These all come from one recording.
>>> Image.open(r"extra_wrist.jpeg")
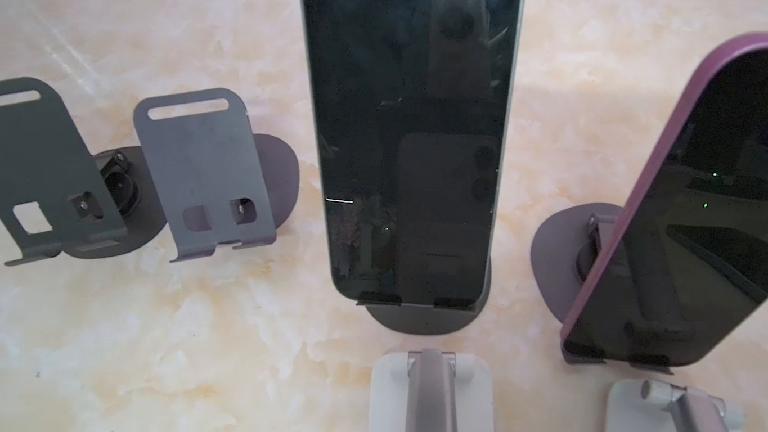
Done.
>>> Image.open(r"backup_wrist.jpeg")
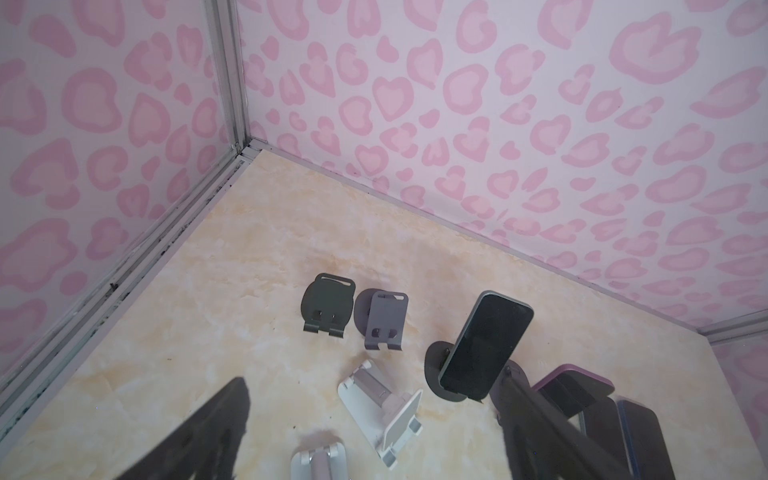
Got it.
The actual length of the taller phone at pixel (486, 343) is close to 14.6 cm.
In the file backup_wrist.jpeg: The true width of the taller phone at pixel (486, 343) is 7.2 cm.
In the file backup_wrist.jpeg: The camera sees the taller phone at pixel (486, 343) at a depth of 34.5 cm.
